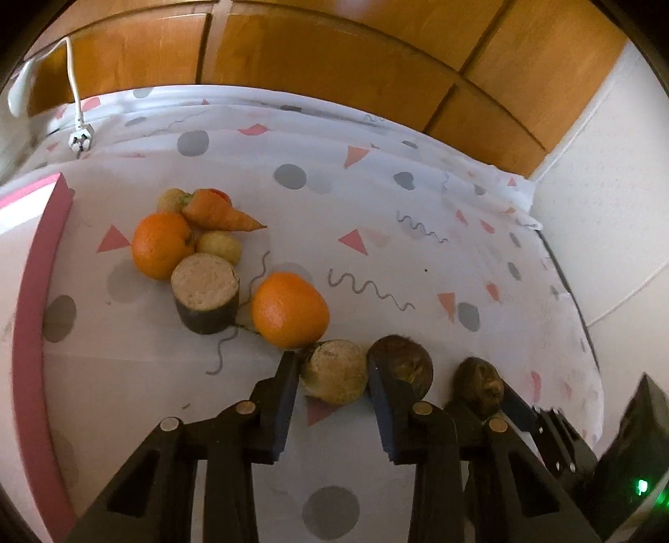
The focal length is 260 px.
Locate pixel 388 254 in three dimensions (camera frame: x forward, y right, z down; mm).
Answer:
(205, 46, -30)

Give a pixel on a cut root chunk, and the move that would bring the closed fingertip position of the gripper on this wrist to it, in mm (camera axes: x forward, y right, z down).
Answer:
(206, 295), offset (-21, -58, -33)

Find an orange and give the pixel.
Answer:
(289,309)

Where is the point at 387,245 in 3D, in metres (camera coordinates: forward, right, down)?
(0.211, 0.047, -0.038)

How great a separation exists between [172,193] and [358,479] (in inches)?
7.95

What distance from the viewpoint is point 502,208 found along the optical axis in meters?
0.342

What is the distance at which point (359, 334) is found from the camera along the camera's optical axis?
0.512 feet

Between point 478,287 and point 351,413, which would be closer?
point 351,413

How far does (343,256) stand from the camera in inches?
7.33

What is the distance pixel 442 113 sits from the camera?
343 millimetres

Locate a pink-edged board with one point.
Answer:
[29, 293]

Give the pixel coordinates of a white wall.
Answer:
(606, 209)

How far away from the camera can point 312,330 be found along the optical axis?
120mm

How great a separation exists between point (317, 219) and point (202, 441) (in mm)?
173

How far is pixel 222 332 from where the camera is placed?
0.126 m

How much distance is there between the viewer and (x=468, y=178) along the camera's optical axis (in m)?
0.383

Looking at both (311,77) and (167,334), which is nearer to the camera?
(167,334)

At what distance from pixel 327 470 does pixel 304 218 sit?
17.2 cm

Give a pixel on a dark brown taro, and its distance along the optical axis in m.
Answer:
[404,366], 0.130 m

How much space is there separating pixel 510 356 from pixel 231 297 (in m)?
0.239

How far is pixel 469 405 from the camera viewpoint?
141 mm

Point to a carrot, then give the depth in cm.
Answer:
[218,213], 13.0 cm

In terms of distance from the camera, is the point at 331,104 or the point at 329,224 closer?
the point at 329,224
